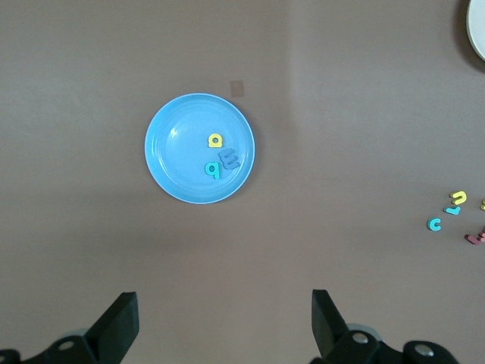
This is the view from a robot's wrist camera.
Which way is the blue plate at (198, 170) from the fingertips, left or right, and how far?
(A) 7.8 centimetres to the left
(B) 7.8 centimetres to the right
(A) 7.8 centimetres to the left
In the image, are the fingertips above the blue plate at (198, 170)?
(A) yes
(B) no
(B) no
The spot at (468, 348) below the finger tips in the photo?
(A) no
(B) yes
(B) yes
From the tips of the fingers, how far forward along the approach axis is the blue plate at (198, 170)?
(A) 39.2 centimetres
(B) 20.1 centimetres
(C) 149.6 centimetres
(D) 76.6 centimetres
(A) 39.2 centimetres
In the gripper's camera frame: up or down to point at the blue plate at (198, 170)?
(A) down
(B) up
(B) up
